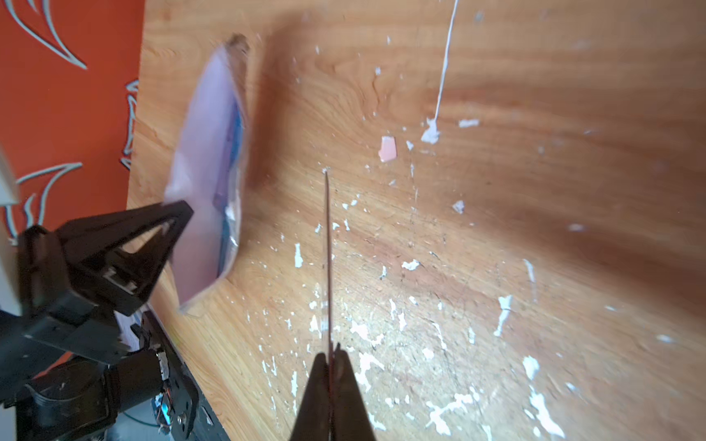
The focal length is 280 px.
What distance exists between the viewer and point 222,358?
31.4 centimetres

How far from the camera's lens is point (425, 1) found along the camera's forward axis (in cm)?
16.8

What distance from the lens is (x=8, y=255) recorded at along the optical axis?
15.5cm

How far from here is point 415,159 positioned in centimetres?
17.5

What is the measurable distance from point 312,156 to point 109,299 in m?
0.18

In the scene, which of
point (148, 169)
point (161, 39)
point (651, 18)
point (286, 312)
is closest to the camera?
point (651, 18)

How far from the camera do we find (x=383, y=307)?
0.19 m

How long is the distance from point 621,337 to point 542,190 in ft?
0.21

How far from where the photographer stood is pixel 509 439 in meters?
0.15

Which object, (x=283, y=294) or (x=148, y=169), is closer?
(x=283, y=294)

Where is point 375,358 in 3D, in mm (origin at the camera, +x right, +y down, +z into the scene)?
(14, 88, 196)

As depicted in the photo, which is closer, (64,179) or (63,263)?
(63,263)

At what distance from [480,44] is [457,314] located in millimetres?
139

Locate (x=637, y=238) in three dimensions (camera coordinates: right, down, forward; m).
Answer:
(0.115, 0.007, 0.123)

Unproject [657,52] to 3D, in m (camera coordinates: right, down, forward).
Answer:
(0.120, -0.062, 0.117)

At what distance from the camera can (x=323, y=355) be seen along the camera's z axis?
3.80 inches

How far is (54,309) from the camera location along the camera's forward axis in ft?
0.47

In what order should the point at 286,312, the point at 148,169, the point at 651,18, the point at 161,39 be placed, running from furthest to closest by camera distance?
the point at 148,169, the point at 161,39, the point at 286,312, the point at 651,18

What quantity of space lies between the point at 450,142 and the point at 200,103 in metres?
0.18

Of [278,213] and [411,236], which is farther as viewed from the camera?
[278,213]

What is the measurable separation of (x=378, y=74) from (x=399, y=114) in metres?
0.03

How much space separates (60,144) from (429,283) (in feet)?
2.14

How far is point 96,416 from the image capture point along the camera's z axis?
31.3 cm
